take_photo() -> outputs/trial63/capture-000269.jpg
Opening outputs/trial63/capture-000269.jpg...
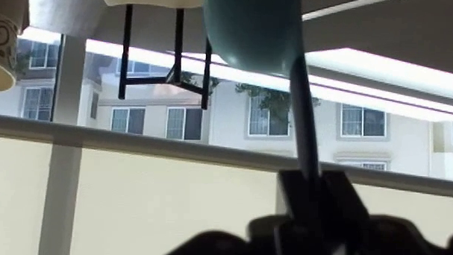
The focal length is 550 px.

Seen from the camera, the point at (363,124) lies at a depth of 2.07 m.
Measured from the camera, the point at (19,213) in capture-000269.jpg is 1.12 m away.
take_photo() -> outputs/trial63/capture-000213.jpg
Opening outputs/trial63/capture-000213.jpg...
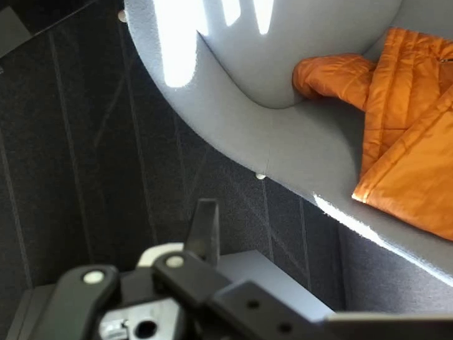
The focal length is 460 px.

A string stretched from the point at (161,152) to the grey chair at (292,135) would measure 0.48 m.
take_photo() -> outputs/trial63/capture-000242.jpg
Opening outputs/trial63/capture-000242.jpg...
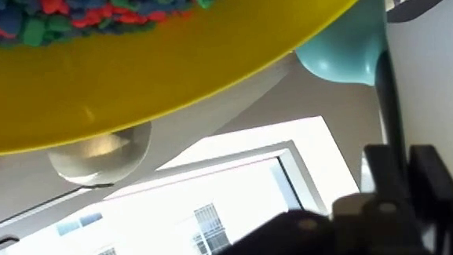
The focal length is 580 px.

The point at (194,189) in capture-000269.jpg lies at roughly 1.29 m from the camera.
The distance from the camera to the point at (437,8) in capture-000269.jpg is 0.64 m.
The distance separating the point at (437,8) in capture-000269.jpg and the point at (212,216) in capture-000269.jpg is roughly 0.80 m.
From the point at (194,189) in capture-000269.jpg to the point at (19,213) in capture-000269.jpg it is 0.39 m.
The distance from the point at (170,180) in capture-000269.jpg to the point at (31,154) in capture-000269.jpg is 0.31 m.
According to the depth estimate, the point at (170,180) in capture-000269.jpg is 1.27 m from the camera.
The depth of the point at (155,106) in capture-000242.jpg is 0.24 m.
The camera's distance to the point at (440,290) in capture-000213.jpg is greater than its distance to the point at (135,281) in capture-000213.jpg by 0.81 m.
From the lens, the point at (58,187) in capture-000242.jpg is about 0.56 m away.
